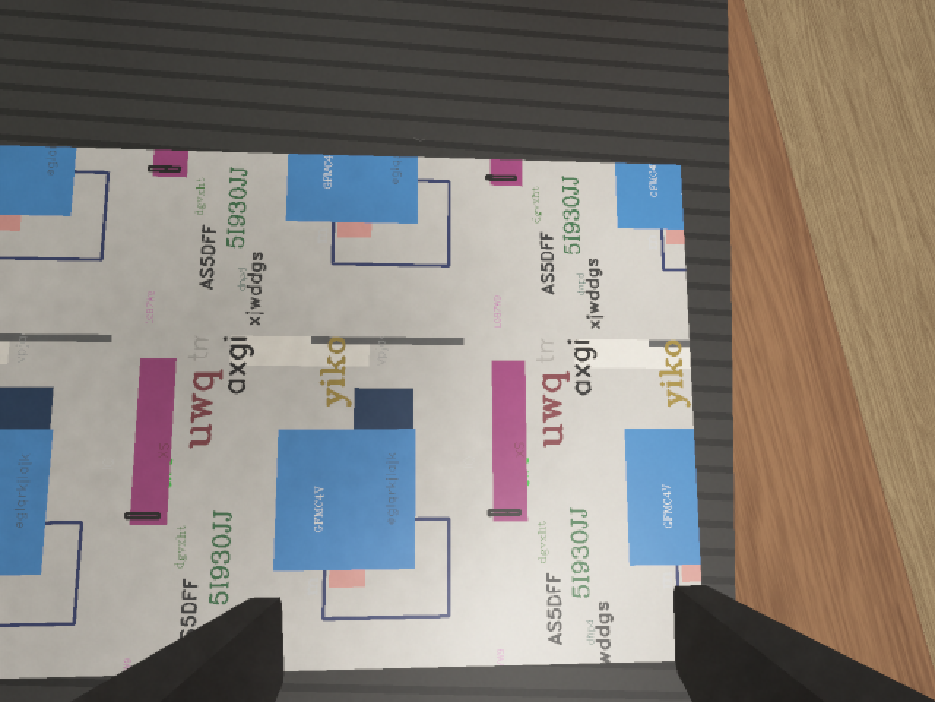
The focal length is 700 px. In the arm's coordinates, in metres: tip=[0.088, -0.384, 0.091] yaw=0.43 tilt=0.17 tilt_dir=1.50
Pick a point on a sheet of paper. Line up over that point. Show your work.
Sheet of paper: at (342, 407)
Spot straight below the gripper: (444, 538)
Offset right in the image ≈ -0.040 m
Offset up in the image ≈ 0.054 m
Image right, in the arm's axes = (cos(yaw), sin(yaw)) = (cos(0.43), sin(0.43)) = (0.909, 0.417)
Image up, in the arm's axes = (-sin(yaw), cos(yaw)) = (-0.417, 0.909)
Move = offset right * image right + offset up * image up = -0.040 * (0.909, 0.417) + 0.054 * (-0.417, 0.909) = (-0.059, 0.032) m
Target = tip + move = (0.088, -0.384) + (-0.059, 0.032) = (0.029, -0.352) m
Distance to move = sqrt((-0.059)^2 + 0.032^2) = 0.067 m
Lined up already (within 0.02 m)? 0.067 >= 0.02, so no
